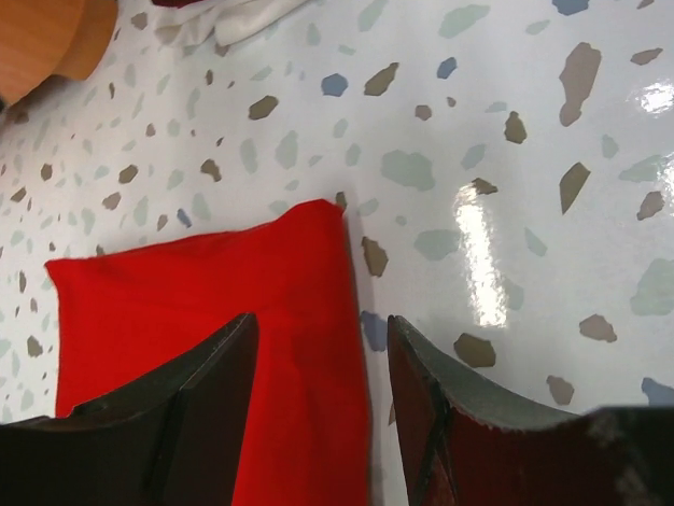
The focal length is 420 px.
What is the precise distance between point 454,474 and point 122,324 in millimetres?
229

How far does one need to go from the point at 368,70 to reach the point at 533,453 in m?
0.189

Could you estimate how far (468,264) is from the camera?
16.3 cm

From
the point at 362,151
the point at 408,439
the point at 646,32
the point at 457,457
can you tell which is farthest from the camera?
the point at 362,151

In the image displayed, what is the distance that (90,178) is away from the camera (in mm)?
311

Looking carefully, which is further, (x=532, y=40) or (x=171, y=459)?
(x=532, y=40)

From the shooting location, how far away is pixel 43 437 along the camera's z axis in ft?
0.139

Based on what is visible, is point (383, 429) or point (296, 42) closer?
point (383, 429)

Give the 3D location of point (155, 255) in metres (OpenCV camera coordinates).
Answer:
(-0.099, 0.001, 0.229)

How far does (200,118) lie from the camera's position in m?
0.256

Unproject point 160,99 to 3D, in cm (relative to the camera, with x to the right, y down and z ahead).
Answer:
(-11.7, -10.2, 28.0)

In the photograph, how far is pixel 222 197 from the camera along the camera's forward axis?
0.779 ft

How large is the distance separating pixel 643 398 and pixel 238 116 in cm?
22.6

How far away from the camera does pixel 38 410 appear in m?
0.306

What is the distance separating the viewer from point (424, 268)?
172 mm

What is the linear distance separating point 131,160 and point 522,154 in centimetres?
24.9

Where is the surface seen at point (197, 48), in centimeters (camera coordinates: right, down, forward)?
(-8.9, -13.0, 26.7)

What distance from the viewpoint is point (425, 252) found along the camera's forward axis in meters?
0.173

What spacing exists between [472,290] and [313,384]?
0.250 ft

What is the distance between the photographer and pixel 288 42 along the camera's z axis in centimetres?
22.8

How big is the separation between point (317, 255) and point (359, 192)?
1.45 inches

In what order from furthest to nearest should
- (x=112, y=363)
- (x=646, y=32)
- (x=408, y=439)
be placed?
(x=112, y=363)
(x=646, y=32)
(x=408, y=439)

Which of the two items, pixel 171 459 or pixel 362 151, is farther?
pixel 362 151
